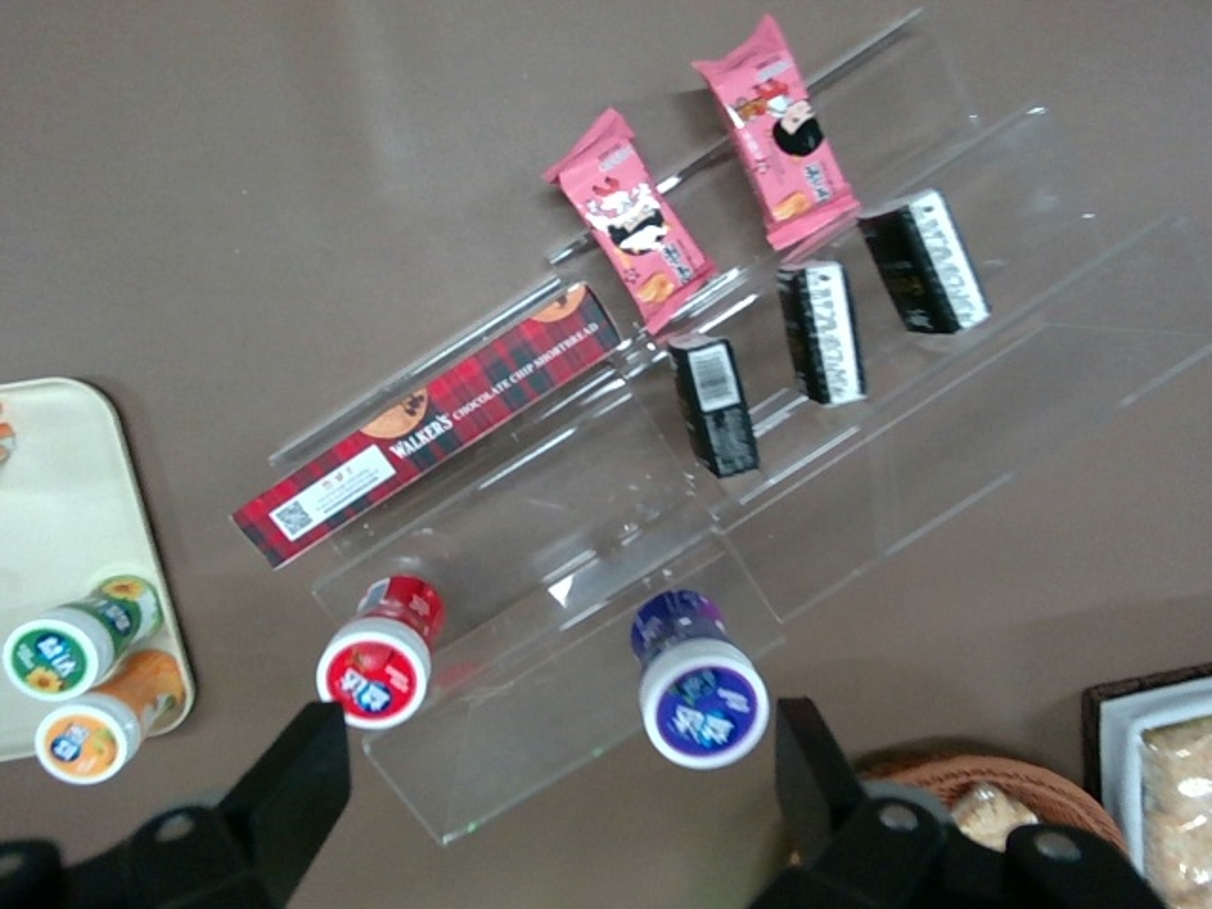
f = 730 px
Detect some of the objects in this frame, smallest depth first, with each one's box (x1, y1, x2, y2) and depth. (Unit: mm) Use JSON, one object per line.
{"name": "small black box", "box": [858, 189, 989, 333], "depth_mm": 374}
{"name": "small black box", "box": [667, 333, 759, 477], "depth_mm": 379}
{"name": "small black box", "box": [778, 261, 865, 407], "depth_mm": 379}
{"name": "red plaid cookie box", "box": [233, 284, 619, 568], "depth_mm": 398}
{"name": "pink snack packet", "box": [693, 15, 860, 250], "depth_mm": 438}
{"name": "pink snack packet", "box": [544, 110, 716, 335], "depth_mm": 441}
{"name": "white tray", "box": [0, 379, 195, 759], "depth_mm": 506}
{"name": "clear acrylic display stand", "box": [271, 13, 1212, 843], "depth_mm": 532}
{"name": "white tray", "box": [1100, 676, 1212, 875], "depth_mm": 554}
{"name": "brown wicker basket", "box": [867, 754, 1127, 852], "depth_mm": 561}

